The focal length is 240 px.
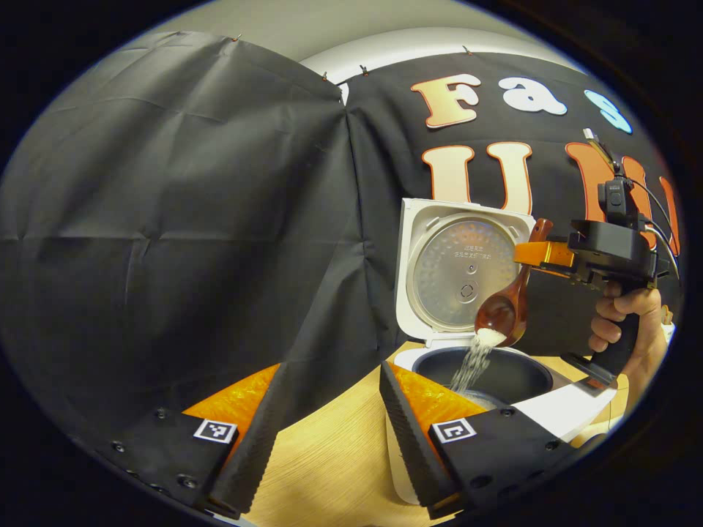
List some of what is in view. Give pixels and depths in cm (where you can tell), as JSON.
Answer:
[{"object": "spoon", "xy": [510, 304]}, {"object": "opened cooker", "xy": [492, 372], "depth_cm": 27.7}]

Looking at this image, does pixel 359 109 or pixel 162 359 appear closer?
pixel 162 359

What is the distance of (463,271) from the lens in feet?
1.058

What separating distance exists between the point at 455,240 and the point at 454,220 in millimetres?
32

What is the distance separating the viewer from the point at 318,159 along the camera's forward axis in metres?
0.754

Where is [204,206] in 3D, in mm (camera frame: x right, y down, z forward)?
(-331, -152, 443)

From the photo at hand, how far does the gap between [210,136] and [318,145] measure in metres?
0.419

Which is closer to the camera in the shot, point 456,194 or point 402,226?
point 402,226

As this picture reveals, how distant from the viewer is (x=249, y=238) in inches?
21.21

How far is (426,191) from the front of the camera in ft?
2.293

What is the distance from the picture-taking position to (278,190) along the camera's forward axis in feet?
1.999

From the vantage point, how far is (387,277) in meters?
0.767

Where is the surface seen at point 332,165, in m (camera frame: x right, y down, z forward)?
(-0.063, -0.414, 0.802)

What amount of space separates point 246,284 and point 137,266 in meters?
0.275

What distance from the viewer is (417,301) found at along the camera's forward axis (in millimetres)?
335

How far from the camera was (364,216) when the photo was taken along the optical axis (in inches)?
32.51

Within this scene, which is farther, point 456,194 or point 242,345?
point 456,194

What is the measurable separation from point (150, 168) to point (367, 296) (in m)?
0.754
